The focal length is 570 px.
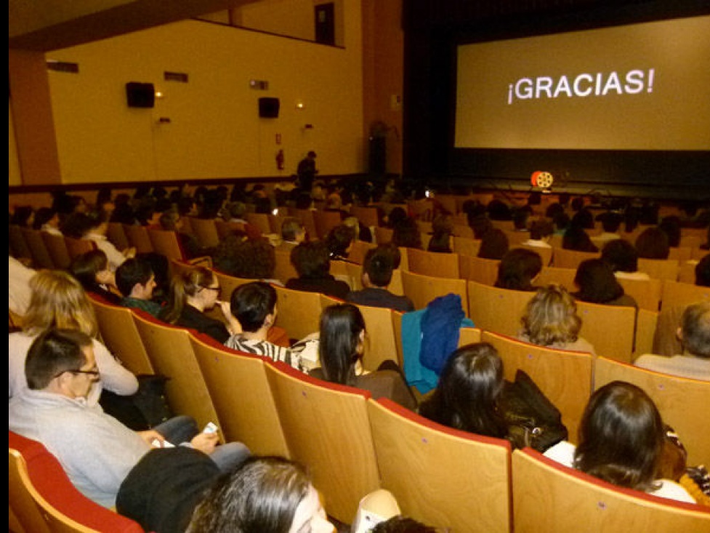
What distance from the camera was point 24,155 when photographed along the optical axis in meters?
10.2

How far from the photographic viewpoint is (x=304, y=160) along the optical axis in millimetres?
14679

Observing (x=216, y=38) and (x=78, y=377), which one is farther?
(x=216, y=38)

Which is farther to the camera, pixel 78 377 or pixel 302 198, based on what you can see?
pixel 302 198

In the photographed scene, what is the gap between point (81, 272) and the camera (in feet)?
11.1

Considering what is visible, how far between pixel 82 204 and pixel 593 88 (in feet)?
33.7

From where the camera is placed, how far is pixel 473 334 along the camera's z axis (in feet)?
9.01

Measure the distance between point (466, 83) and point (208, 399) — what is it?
508 inches

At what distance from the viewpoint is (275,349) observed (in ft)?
8.26

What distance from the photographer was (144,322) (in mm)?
2629

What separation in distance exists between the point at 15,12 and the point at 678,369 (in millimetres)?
8943

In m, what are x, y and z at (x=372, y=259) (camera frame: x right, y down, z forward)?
(0.11, -0.05, 3.57)

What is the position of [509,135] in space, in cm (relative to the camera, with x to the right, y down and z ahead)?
(369, -312, 1347)

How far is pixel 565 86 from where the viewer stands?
491 inches

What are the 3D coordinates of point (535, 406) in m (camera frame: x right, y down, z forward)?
(0.63, 0.49, 1.98)

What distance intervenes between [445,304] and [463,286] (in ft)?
3.67

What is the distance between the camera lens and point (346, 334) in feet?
7.25

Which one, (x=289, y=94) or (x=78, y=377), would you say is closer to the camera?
(x=78, y=377)

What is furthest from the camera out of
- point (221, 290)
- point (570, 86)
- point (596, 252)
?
point (570, 86)

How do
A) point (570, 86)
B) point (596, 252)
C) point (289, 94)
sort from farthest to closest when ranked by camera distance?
1. point (289, 94)
2. point (570, 86)
3. point (596, 252)

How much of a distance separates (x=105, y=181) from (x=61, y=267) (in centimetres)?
705

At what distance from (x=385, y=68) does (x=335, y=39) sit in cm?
161

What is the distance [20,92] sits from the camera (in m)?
9.81
